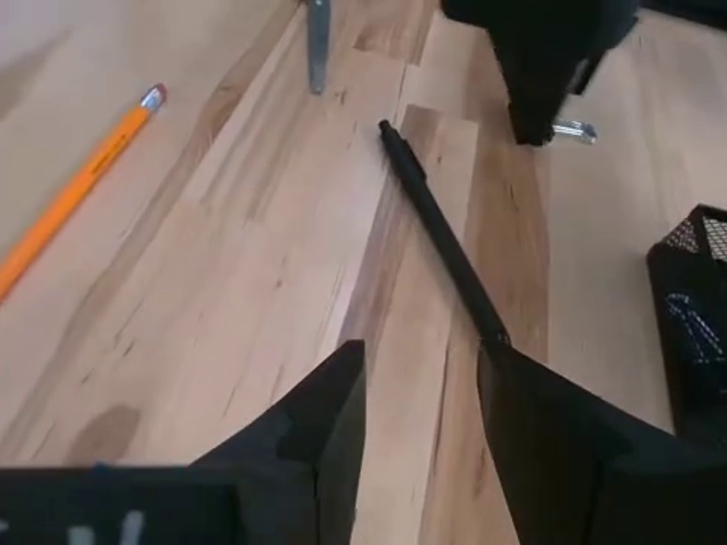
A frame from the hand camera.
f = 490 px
The camera's distance to the spot at (187, 315) comes out to 19.2 centimeters.
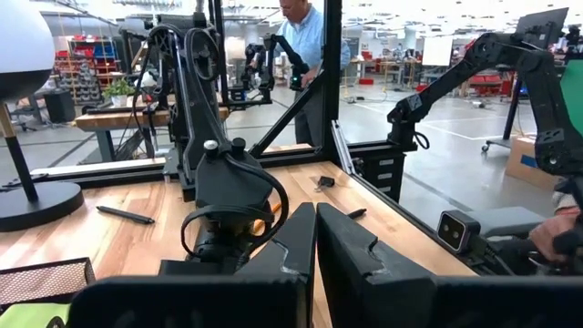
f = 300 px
The camera's distance to the spot at (475, 169) comes out to 310.8 centimeters.
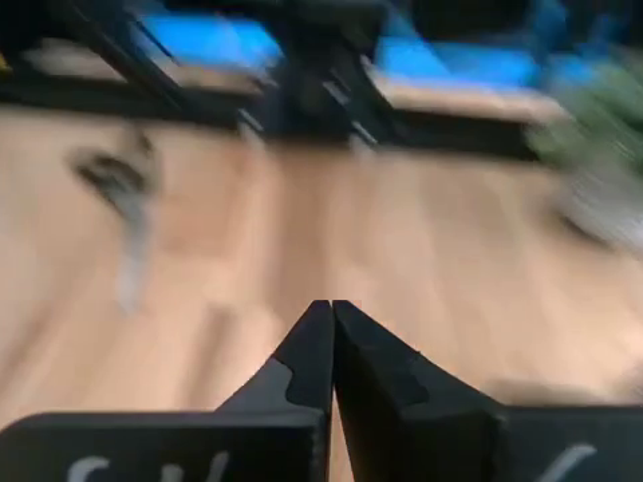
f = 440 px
The camera's distance to the spot at (11, 336) comes out to 23.4 centimeters.
